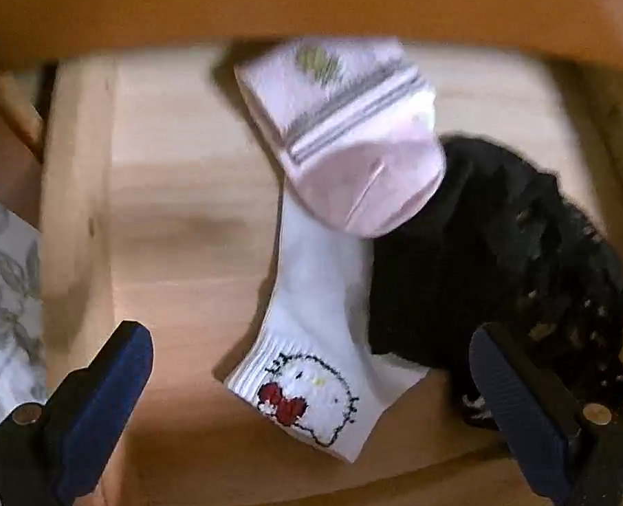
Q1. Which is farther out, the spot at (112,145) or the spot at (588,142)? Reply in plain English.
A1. Seen from the camera, of the spot at (112,145) and the spot at (588,142) the further one is the spot at (588,142).

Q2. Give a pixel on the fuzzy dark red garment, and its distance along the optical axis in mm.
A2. This image doesn't seem to have a fuzzy dark red garment in it.

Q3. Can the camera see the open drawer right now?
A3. yes

